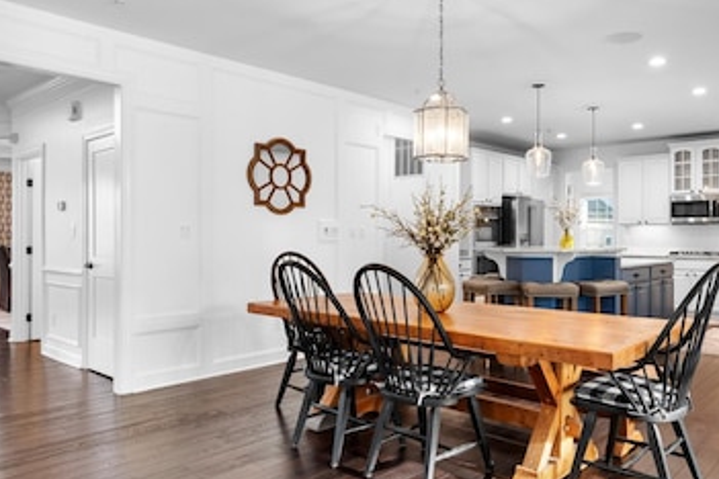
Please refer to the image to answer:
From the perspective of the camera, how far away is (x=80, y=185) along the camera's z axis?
5730 mm

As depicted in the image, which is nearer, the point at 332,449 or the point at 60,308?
the point at 332,449

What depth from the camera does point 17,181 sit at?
6.93 m

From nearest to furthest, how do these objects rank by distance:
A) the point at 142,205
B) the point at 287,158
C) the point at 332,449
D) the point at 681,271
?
the point at 332,449
the point at 142,205
the point at 287,158
the point at 681,271

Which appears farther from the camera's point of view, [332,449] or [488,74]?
[488,74]

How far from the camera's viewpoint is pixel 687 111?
674cm

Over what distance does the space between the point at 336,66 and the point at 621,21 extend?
230cm

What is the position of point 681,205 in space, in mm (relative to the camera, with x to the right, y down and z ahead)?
(4337, -456, 8109)

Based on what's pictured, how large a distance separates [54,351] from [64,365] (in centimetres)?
47

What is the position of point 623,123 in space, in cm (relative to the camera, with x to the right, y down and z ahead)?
(328, -143, 753)

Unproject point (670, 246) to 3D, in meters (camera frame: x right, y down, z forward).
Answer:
(4.45, 0.10, 8.60)

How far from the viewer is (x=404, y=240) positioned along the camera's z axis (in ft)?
21.9

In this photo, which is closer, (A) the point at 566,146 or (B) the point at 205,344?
(B) the point at 205,344

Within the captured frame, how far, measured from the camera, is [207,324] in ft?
16.6

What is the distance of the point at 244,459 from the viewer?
321cm

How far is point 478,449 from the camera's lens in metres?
3.24

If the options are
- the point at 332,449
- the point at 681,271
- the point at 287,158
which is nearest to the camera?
the point at 332,449

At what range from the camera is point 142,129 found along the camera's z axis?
4.68 m

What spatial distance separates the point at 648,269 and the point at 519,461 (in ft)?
15.5

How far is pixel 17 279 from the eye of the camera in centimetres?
687

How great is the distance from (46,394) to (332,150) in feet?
10.1

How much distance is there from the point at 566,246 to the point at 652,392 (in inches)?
179

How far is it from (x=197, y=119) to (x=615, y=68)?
3450mm
